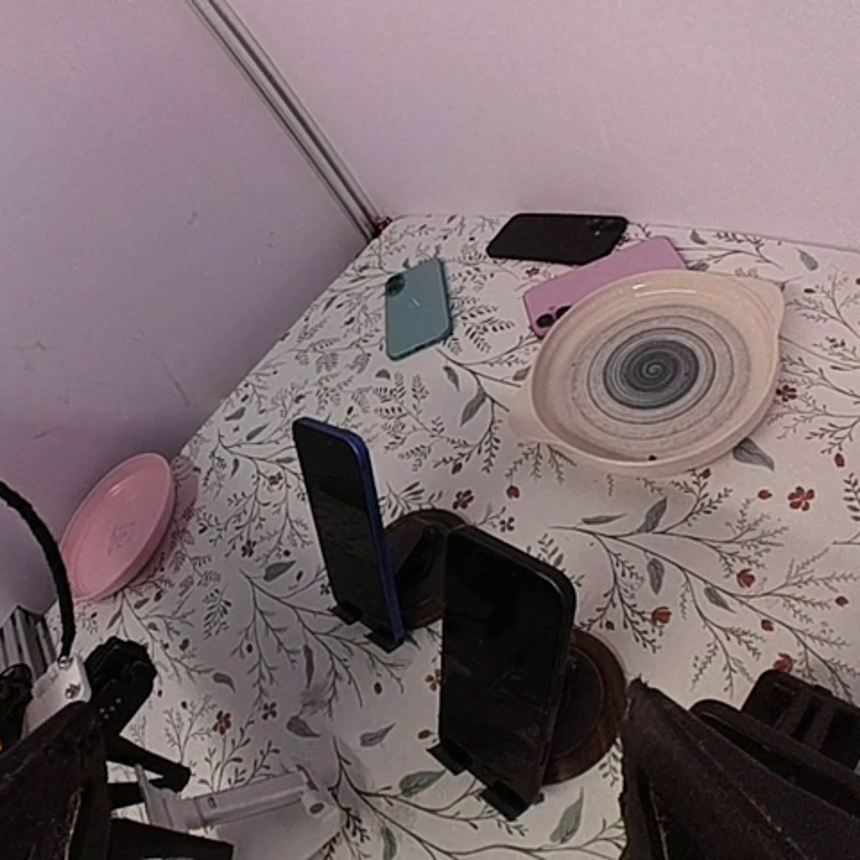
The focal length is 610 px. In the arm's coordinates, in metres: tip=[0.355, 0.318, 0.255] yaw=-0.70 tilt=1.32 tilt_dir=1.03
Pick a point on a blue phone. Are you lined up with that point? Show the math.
Blue phone: at (330, 452)
Going straight down, the gripper lands at: (621, 843)
Gap right in the picture ≈ -0.087 m
Gap up in the picture ≈ 0.213 m
Picture right, in the arm's axes = (cos(yaw), sin(yaw)) = (cos(-0.70), sin(-0.70)) = (0.765, -0.644)
Picture up, in the arm's axes = (-sin(yaw), cos(yaw)) = (0.644, 0.765)
Move = gap right × picture right + gap up × picture up = -0.087 × (0.765, -0.644) + 0.213 × (0.644, 0.765) = (0.071, 0.219) m
New position = tip + move = (0.355, 0.318) + (0.071, 0.219) = (0.426, 0.537) m
Length of the move = √(0.071² + 0.219²) = 0.230 m
Lined up (within 0.02 m)? 0.230 ≥ 0.02, so no
